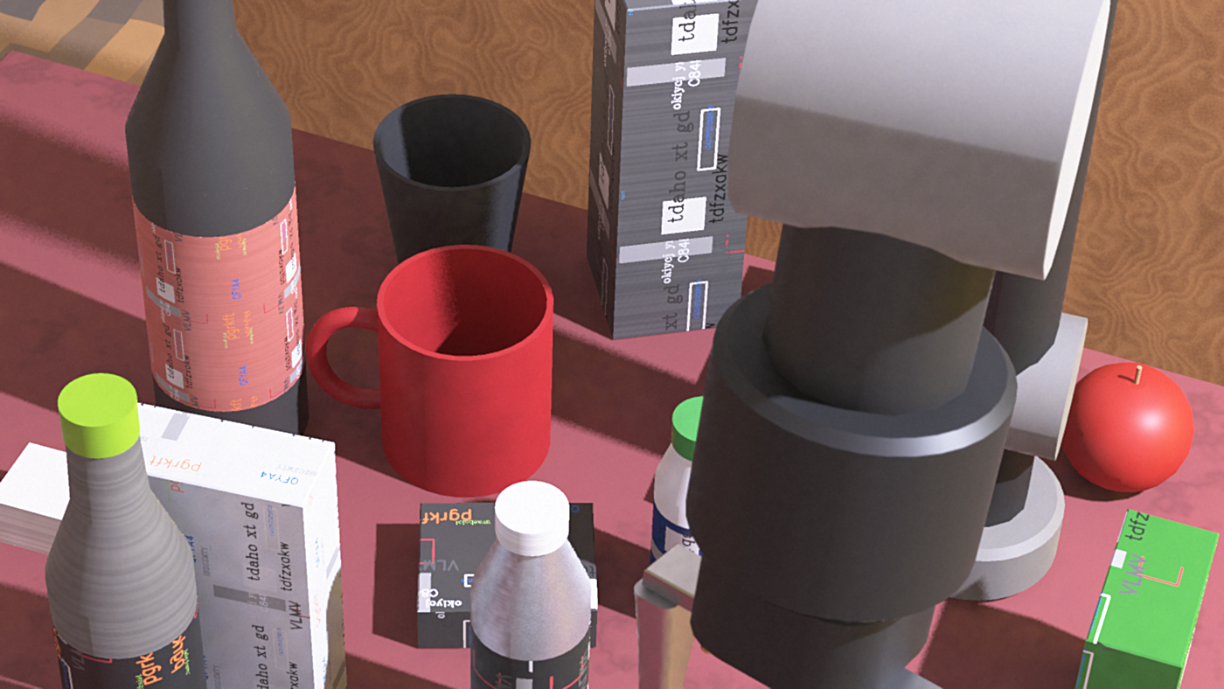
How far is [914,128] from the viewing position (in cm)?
58.5

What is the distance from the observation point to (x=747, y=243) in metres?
1.846

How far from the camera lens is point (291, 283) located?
1.300 m

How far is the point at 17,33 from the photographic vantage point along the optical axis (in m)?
2.841

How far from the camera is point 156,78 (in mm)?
1221

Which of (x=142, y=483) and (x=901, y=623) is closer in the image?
(x=901, y=623)

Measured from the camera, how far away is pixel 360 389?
53.41 inches

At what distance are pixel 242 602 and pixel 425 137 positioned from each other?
1.196ft

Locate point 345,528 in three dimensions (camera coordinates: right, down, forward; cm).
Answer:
(-12.9, 8.9, 132.2)

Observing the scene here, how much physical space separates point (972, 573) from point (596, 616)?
18.0cm

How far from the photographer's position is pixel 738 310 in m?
0.665

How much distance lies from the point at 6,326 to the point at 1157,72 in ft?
2.286

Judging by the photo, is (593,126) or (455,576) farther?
(593,126)

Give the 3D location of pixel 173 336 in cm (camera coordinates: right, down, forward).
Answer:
(-20.9, -0.4, 129.7)

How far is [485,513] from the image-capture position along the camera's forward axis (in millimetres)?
1295

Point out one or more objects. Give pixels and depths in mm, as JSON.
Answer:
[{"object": "bottle", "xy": [530, 598], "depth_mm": 1118}]

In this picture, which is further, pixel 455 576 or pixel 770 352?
pixel 455 576

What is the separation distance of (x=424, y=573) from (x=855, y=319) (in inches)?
26.27
